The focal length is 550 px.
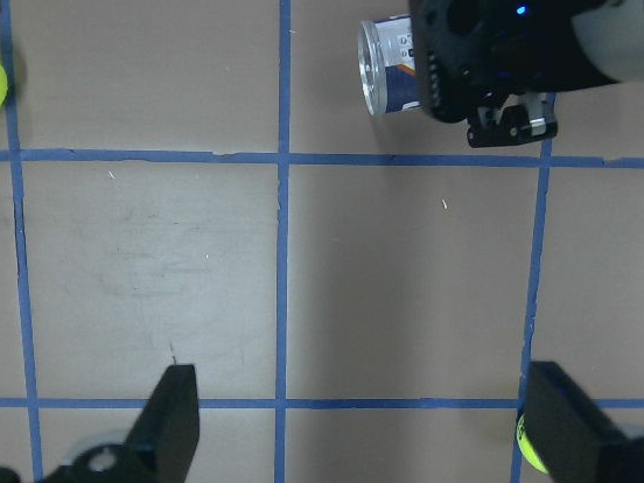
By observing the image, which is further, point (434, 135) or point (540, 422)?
point (434, 135)

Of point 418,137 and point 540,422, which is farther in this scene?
point 418,137

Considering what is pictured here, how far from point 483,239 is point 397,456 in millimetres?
233

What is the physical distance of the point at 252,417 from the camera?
1.756 feet

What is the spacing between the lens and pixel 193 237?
1.649ft

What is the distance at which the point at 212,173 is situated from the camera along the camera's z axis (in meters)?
0.49

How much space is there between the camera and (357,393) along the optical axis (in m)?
0.53

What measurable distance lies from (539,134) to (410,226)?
8.94 inches

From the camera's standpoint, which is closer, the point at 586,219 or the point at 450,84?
the point at 450,84

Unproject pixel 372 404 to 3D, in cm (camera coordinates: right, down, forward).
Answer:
(5.0, 16.0, 53.6)

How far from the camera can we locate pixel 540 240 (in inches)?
20.21

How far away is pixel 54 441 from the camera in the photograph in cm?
53.3

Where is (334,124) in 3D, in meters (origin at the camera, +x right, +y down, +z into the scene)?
(0.011, -0.105, 0.489)

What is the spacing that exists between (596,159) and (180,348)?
427 millimetres

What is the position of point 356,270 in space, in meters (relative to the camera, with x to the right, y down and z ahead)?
(0.032, 0.027, 0.513)

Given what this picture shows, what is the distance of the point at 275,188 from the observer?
1.632 feet

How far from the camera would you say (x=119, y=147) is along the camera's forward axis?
48.7 centimetres

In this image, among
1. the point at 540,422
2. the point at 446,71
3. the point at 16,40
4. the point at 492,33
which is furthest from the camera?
the point at 16,40

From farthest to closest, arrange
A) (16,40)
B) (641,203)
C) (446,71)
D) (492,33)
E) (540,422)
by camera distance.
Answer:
(641,203) → (16,40) → (446,71) → (492,33) → (540,422)

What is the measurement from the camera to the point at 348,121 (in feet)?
1.60

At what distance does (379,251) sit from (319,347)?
109mm

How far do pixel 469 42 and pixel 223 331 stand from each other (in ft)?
1.24

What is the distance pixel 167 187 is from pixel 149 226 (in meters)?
0.04
